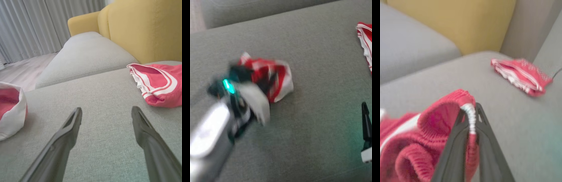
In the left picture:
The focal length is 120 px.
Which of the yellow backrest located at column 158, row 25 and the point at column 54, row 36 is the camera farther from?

point at column 54, row 36

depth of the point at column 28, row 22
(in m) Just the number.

3.42

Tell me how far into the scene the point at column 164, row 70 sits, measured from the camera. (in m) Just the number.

0.29

